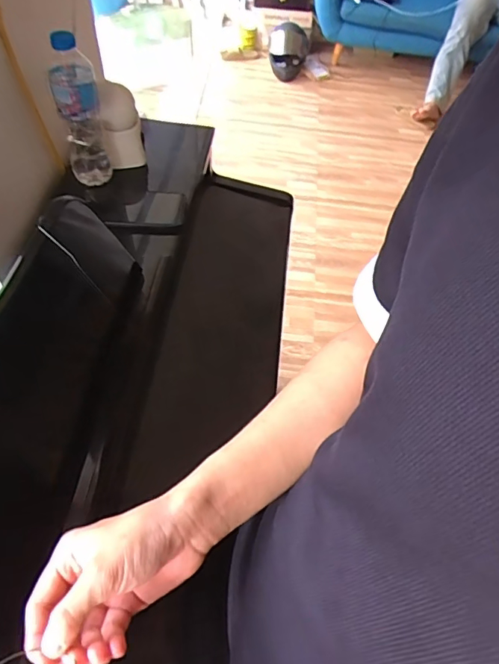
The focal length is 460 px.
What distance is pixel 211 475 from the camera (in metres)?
0.341

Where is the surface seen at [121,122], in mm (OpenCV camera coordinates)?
(-199, -325, 717)

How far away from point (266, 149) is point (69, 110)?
1.976m

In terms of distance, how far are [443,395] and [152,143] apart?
863mm

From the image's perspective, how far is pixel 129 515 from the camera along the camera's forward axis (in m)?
0.324

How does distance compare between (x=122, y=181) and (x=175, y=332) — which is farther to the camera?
(x=122, y=181)

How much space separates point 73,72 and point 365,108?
2357 mm

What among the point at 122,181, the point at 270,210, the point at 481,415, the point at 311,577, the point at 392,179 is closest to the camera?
the point at 481,415

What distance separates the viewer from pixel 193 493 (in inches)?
13.02

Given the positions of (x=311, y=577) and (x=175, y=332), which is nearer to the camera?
(x=311, y=577)

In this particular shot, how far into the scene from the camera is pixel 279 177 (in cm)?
230.0

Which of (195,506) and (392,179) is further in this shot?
(392,179)

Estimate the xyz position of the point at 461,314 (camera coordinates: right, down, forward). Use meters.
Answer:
(0.084, -0.007, 0.182)

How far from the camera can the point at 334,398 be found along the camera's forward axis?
14.77 inches

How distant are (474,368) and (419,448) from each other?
43 mm

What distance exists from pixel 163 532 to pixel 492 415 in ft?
0.759

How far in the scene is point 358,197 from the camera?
2231 mm

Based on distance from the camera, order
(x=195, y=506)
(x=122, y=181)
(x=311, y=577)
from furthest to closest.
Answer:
(x=122, y=181), (x=195, y=506), (x=311, y=577)

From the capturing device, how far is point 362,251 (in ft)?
6.563

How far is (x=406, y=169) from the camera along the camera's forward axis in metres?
2.315

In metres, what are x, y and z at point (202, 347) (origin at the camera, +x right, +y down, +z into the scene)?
(-0.074, 0.024, 0.725)

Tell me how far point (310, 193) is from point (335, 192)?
134 mm

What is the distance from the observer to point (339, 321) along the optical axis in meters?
1.793
